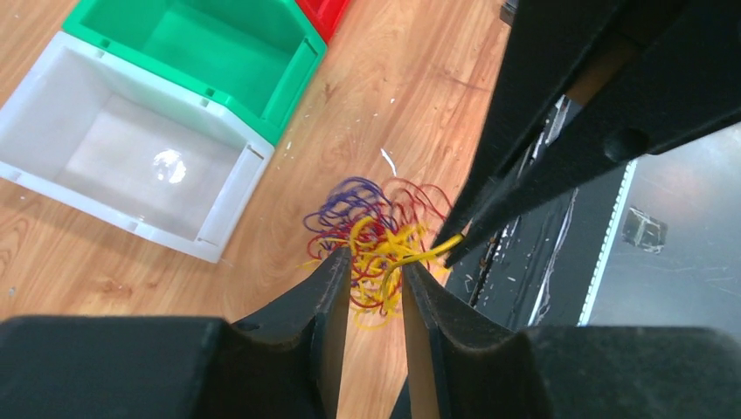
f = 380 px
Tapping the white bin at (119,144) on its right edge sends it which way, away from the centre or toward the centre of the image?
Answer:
Away from the centre.
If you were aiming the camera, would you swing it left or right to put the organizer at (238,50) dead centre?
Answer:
Left.
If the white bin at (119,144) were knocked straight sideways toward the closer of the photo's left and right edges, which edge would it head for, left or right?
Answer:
Left.
